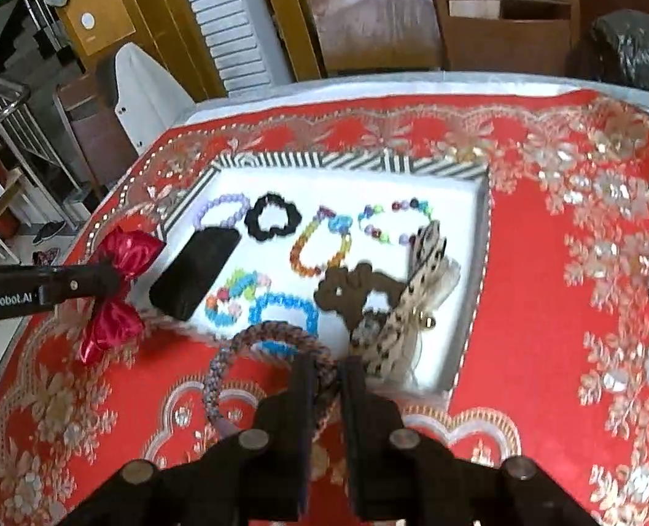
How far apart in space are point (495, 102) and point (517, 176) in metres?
0.182

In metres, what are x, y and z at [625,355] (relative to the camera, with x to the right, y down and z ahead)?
(0.233, 0.070, 0.214)

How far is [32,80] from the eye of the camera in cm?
237.6

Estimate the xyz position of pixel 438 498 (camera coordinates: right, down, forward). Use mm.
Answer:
(22, 46, 60)

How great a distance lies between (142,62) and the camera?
0.865 m

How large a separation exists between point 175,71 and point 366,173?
1.053 m

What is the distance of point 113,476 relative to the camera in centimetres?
6.1

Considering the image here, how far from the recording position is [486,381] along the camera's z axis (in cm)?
24.0

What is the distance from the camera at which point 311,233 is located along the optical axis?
0.371 metres

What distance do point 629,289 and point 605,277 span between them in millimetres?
26

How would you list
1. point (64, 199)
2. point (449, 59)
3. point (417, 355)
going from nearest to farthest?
point (417, 355), point (449, 59), point (64, 199)

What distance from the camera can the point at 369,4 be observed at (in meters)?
0.838

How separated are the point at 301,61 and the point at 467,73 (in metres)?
0.703

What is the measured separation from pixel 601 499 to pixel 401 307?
0.209 m

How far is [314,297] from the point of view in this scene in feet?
1.029

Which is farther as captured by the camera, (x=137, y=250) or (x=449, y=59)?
(x=449, y=59)

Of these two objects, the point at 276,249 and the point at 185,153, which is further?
the point at 185,153

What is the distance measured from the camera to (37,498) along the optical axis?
23.6 centimetres

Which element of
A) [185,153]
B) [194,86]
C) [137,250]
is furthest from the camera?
[194,86]

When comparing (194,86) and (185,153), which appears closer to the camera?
(185,153)

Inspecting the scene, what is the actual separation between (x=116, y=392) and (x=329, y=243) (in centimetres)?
25.5

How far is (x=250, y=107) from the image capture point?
0.635 m

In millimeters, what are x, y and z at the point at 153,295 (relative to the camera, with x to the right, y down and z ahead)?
(-165, 31, 337)
